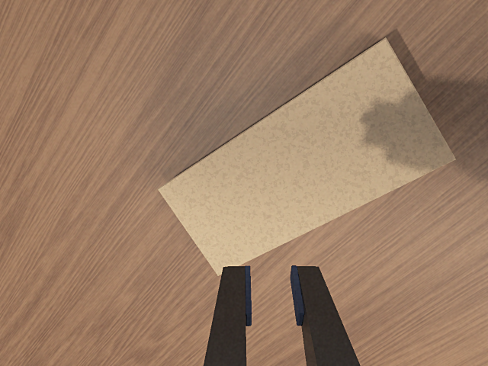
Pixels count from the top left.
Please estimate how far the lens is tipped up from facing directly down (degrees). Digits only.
24
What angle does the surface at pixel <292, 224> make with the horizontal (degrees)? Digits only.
0
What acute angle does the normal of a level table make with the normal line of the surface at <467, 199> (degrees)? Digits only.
0
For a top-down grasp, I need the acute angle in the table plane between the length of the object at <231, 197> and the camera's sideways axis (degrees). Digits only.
35
